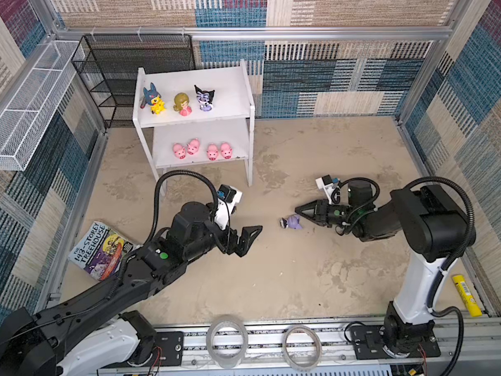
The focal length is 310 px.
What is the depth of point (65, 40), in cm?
95.1
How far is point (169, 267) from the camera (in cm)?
57.4
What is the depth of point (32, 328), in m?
0.422
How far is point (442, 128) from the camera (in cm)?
103.8
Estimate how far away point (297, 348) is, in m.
0.760
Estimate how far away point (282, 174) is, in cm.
107.9
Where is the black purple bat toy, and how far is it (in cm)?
(204, 97), 74.9 cm
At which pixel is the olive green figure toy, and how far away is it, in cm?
(181, 106), 76.2 cm
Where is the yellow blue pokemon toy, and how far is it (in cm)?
(152, 98), 75.1 cm
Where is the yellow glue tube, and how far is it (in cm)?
(468, 296), 79.8 cm
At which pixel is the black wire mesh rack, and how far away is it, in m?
(113, 63), 1.058 m
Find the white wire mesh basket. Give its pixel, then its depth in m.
(12, 142), 0.721 m
